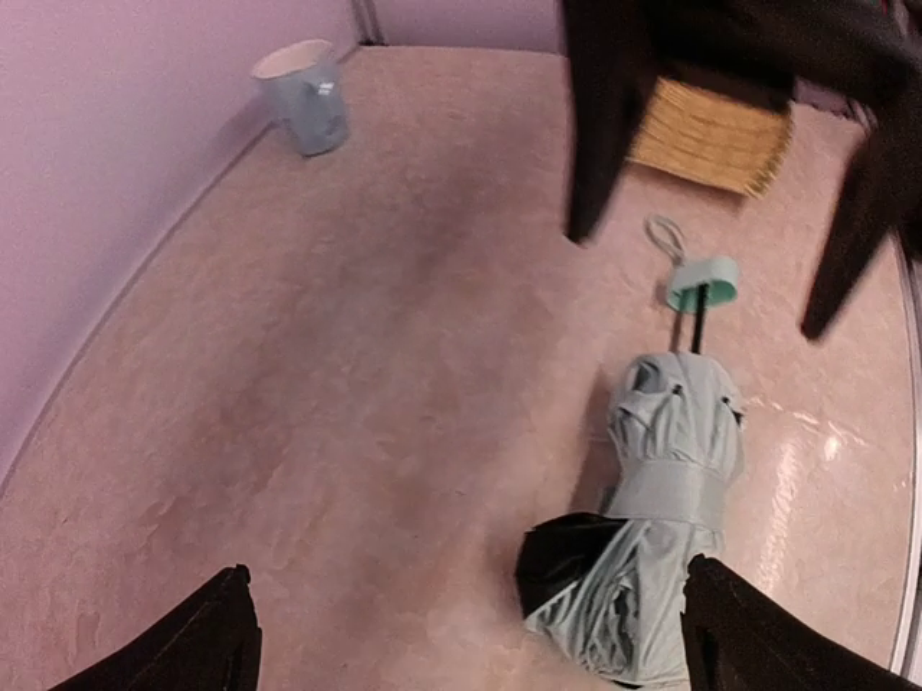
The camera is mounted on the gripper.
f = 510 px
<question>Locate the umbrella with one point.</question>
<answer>(656, 547)</answer>
